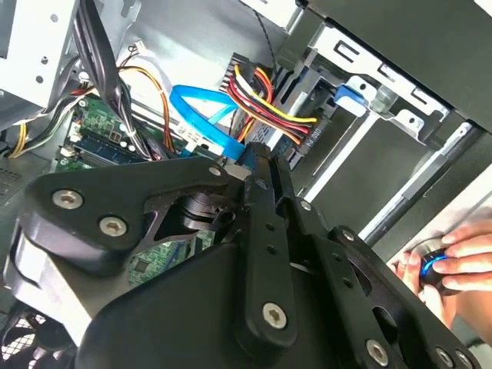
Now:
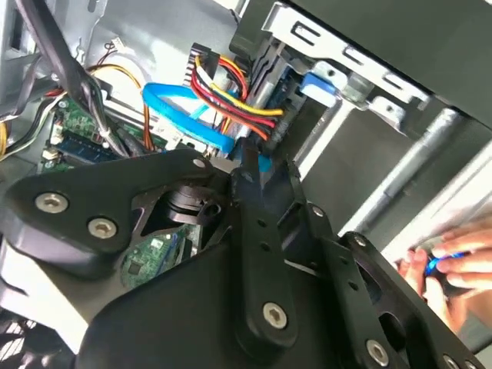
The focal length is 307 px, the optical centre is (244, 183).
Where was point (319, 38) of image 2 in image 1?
[358, 56]
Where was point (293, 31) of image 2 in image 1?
[335, 49]
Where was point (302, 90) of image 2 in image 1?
[336, 101]
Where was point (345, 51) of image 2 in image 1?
[380, 68]
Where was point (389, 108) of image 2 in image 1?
[411, 120]
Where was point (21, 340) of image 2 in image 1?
[32, 335]
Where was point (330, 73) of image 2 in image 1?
[361, 86]
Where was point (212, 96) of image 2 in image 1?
[250, 102]
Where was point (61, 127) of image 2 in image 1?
[79, 126]
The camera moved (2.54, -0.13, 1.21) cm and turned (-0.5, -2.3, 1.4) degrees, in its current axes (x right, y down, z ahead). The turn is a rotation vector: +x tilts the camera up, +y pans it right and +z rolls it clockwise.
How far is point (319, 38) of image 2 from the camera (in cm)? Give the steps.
Same point in image 1: (358, 56)
Lens distortion: small
Without the rotation = (358, 56) rotated by (0.5, 2.3, -1.4) degrees = (369, 48)
Disparity in x = 369 − 319 = 50 px
Pixels from centre = 369 − 244 = 125 px
Depth = (focal length × move right − pixels from centre × move ahead) ÷ disparity = (307 × 2.54 − 125 × 1.21) ÷ 50 = (779.78 − 151.25) ÷ 50 = 628.53 ÷ 50 = 12.6 cm
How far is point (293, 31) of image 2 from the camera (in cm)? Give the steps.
Same point in image 1: (335, 49)
Lens distortion: small
Without the rotation = (335, 49) rotated by (0.5, 2.3, -1.4) degrees = (346, 42)
Disparity in x = 346 − 293 = 53 px
Pixels from centre = 346 − 244 = 102 px
Depth = (focal length × move right − pixels from centre × move ahead) ÷ disparity = (307 × 2.54 − 102 × 1.21) ÷ 53 = (779.78 − 123.42) ÷ 53 = 656.36 ÷ 53 = 12.4 cm
